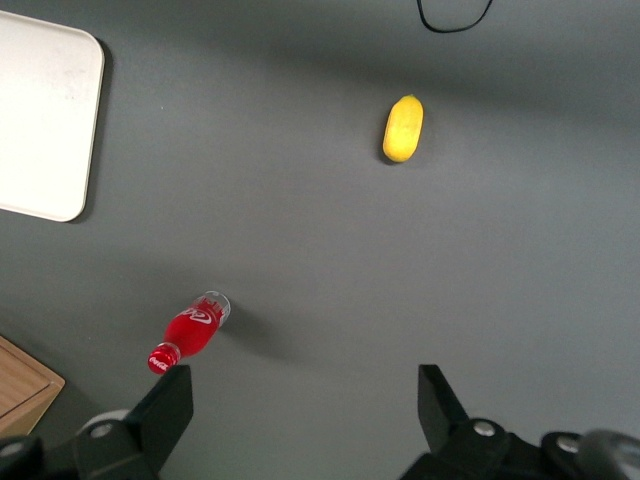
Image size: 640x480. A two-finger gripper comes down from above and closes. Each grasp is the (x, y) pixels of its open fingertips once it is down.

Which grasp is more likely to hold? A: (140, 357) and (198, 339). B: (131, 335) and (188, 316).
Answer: A

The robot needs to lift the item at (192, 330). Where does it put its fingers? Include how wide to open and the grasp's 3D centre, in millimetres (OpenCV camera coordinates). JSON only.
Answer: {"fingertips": [[158, 329], [178, 370]], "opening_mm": 53, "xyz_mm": [-178, 125, 436]}

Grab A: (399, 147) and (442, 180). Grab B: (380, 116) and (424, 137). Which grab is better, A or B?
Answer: B

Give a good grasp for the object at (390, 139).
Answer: [[378, 124], [423, 134]]

